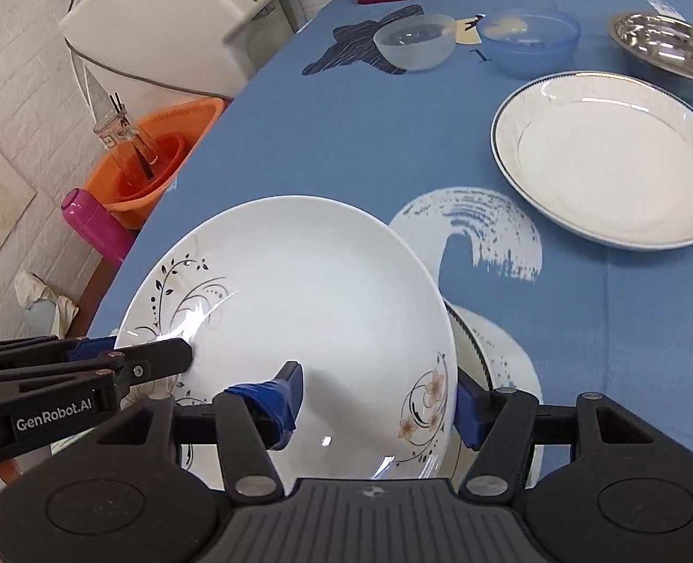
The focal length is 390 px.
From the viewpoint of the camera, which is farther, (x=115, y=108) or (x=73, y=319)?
(x=73, y=319)

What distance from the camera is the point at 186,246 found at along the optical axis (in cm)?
18.6

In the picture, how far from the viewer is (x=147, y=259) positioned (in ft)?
1.156

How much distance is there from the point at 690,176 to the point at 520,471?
0.259m

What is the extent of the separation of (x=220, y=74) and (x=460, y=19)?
1.459 feet

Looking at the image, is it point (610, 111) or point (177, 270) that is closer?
point (177, 270)

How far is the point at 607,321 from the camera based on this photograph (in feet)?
0.586

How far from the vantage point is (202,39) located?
1.862 feet

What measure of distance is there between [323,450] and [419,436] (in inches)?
1.66

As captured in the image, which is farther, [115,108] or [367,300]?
[115,108]

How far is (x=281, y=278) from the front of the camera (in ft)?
0.597

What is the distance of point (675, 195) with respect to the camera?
0.185 meters

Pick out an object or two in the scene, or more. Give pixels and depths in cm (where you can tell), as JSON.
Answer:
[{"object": "frosted clear bowl", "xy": [414, 40]}, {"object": "steel bowl", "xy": [677, 51], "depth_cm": 23.2}, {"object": "blue-rimmed white plate", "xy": [612, 158], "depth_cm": 21.8}, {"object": "blue plastic bowl", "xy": [529, 40]}]

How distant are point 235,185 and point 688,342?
37.8 centimetres

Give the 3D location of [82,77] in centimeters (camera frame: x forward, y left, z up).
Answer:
(71.9, 67.0, 49.7)

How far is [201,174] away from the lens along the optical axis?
397 mm

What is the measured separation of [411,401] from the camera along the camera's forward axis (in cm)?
13.4

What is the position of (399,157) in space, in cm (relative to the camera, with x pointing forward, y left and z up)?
(30.1, -4.1, 9.9)
